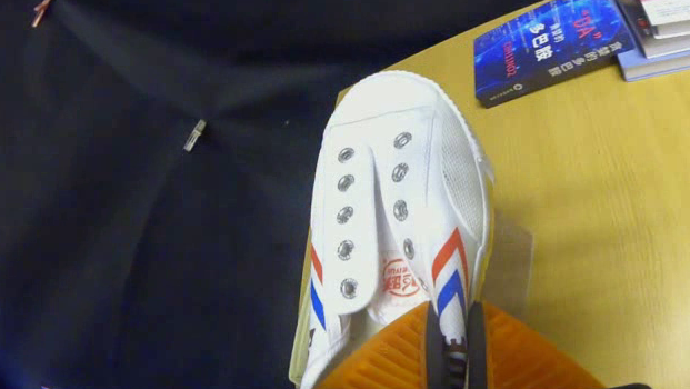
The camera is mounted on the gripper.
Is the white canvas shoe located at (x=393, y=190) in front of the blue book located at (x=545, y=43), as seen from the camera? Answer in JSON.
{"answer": true}

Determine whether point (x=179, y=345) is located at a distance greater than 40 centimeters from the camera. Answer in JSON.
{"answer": true}

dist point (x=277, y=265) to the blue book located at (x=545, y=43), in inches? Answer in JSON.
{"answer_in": 37.1}

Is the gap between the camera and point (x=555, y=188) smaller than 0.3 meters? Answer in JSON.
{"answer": false}

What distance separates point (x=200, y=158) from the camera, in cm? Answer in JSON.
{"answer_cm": 102.2}

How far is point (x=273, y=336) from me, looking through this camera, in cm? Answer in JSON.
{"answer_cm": 95.7}

